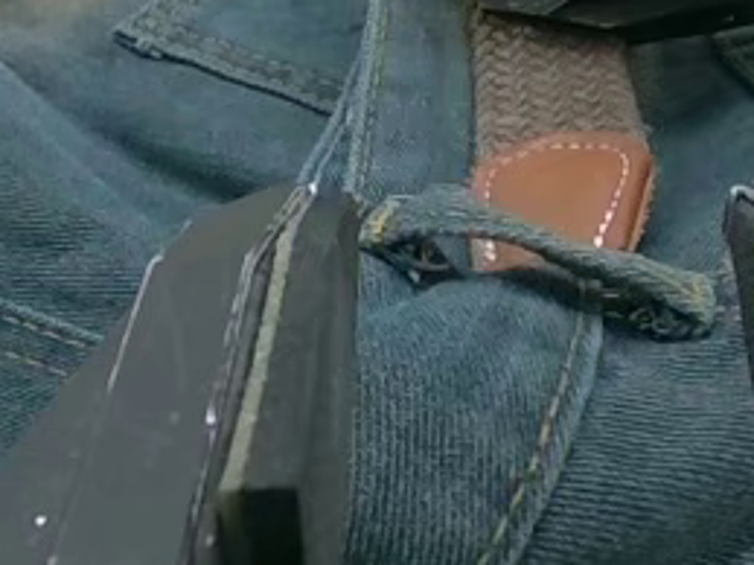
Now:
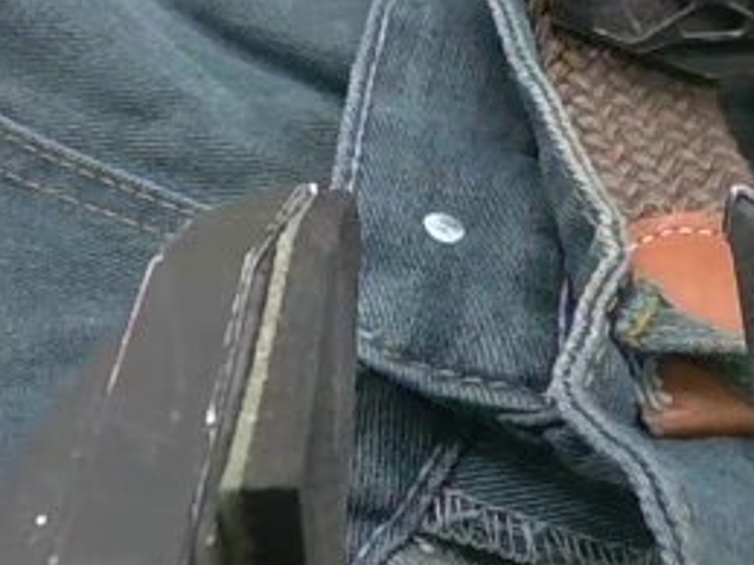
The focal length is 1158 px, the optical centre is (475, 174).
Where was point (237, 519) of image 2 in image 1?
on the gripper
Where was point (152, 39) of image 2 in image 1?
[64, 164]
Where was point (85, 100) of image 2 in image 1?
out of view
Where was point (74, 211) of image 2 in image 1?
out of view
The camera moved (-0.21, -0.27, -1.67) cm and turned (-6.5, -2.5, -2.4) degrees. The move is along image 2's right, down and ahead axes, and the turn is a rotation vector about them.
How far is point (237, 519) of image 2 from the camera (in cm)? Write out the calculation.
In image 1: it moves with the camera, so can't triangulate
Estimated depth ≈ 6.0 cm
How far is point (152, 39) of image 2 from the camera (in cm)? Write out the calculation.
In image 1: (64, 164)
Lens distortion: small
Corrected for the turn = (64, 164) rotated by (6.5, 2.5, 2.4) degrees = (120, 17)
Shift in x = 120 − 152 = -32 px
Pixels from centre = 120 − 475 = -355 px
Depth = (focal length × move right − pixels from centre × move ahead) / shift = (1158 × (-0.21) − (-355) × (-1.67)) / (-32) = (-243.18 − 592.85) / (-32) = -836.03 / (-32) = 26.1 cm
